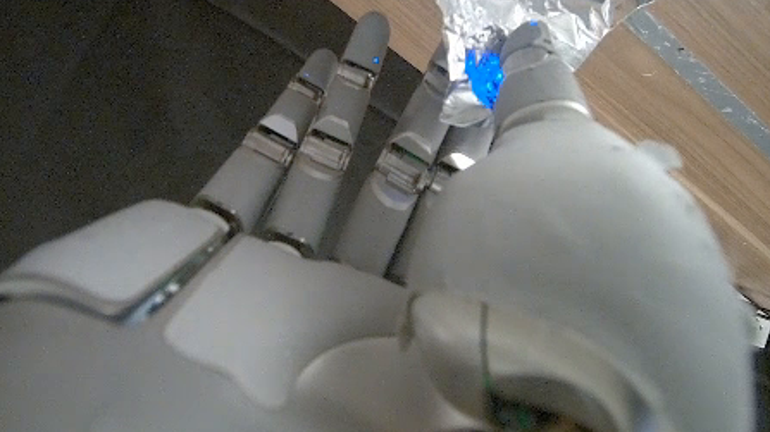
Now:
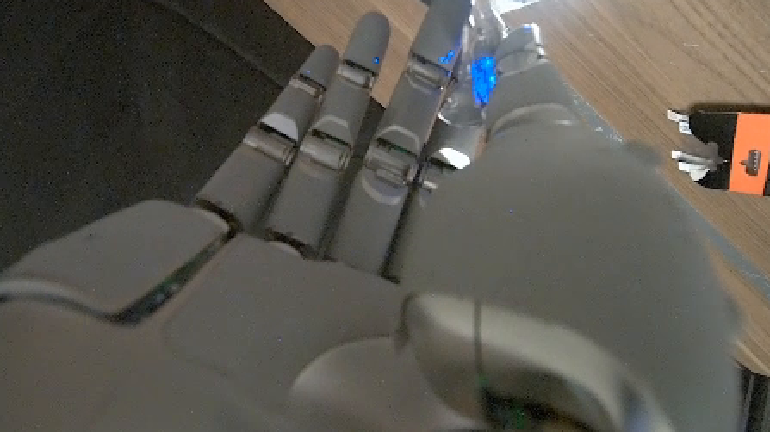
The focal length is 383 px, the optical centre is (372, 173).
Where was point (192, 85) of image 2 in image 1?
[224, 78]
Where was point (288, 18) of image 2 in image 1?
out of view
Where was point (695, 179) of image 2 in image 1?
out of view
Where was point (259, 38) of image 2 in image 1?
[292, 16]
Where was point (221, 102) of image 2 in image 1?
[258, 95]
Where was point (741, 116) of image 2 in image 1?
out of view
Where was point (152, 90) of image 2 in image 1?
[182, 89]
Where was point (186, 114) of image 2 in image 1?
[223, 112]
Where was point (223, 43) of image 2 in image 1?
[253, 27]
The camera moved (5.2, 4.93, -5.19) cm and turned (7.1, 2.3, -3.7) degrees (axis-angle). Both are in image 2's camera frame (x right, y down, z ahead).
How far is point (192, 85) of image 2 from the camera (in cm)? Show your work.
Match in image 1: (224, 78)
Lens distortion: small
With the camera's turn undone = (224, 78) rotated by (-7.1, -2.3, 3.7) degrees = (215, 116)
Parallax in y = 116 − 85 = 31 px
Pixels from centre = 116 − 173 = -57 px
Depth = (focal length × move down − pixels from centre × move ahead) ÷ parallax = (383 × 4.93 − (-57) × (-5.19)) ÷ 31 = (1888.19 − 295.83) ÷ 31 = 1592.36 ÷ 31 = 51.4 cm
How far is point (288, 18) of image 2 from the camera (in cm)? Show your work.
Match in image 1: out of view, so can't triangulate
Estimated depth ≈ 54.0 cm
